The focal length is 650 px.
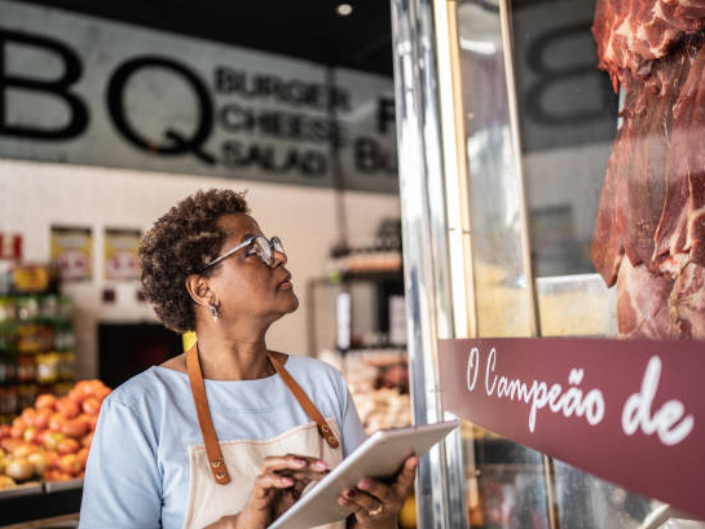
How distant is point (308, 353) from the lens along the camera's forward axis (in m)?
6.95

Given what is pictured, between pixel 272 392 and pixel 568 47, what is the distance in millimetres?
1387

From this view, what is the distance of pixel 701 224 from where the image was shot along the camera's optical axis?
49.2 inches

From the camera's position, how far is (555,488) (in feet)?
6.21

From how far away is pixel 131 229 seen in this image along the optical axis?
6.27 meters

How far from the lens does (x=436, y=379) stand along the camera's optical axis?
7.14 feet

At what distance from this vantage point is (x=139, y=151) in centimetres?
606

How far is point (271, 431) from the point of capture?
5.16 feet

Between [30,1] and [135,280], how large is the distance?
258 centimetres

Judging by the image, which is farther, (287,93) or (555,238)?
(287,93)

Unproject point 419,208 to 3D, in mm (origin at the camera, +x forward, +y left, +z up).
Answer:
(2278, -235, 194)

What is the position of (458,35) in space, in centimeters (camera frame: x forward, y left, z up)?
(226, -37, 79)

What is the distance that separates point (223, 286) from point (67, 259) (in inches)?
193

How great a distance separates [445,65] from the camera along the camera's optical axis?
226 centimetres

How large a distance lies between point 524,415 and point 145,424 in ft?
2.72

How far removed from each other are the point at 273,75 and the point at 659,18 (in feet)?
19.0

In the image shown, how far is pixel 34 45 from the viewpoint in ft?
18.4

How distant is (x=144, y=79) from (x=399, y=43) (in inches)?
174

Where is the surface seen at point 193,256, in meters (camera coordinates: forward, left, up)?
(1.63, 0.40, 0.02)

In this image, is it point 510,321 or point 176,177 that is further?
point 176,177

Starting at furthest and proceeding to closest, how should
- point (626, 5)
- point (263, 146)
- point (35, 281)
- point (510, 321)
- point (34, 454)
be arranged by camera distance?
1. point (263, 146)
2. point (35, 281)
3. point (34, 454)
4. point (510, 321)
5. point (626, 5)

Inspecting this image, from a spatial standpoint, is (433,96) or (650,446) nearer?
(650,446)

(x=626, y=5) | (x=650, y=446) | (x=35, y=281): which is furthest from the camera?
(x=35, y=281)
